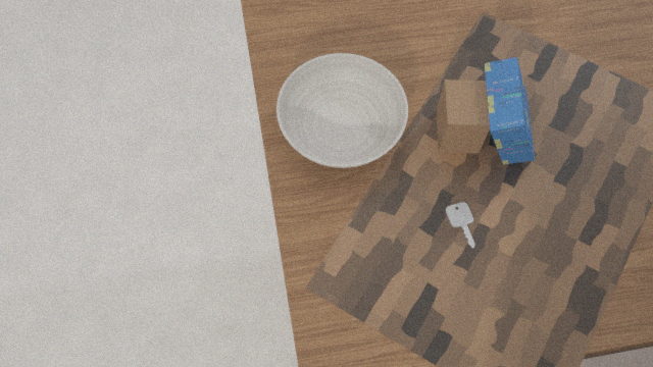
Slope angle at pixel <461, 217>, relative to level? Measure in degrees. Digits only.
0
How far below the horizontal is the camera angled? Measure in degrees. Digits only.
65
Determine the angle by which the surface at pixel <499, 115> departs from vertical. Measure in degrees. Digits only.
68
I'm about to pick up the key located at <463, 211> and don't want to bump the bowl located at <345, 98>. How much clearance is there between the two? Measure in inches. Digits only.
3.7
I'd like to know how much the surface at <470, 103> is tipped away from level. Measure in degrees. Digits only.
0
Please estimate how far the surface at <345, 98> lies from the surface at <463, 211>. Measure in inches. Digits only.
7.9
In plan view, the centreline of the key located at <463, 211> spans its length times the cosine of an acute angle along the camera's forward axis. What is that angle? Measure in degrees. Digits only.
18
